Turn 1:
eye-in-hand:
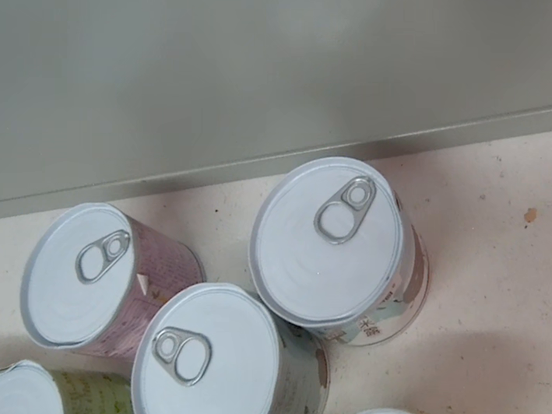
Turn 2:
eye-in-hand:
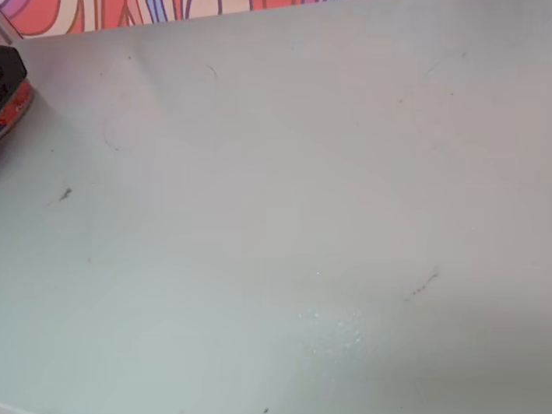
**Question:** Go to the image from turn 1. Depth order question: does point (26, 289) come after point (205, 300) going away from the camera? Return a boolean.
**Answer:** true

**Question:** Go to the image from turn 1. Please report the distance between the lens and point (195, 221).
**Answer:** Looks like 0.349 m.

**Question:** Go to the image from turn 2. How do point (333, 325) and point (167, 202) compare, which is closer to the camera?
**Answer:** Looks like point (333, 325).

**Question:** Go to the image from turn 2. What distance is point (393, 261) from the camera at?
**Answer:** Close to 0.150 m.

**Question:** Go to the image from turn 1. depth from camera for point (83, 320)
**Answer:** The camera is 0.282 m from point (83, 320).

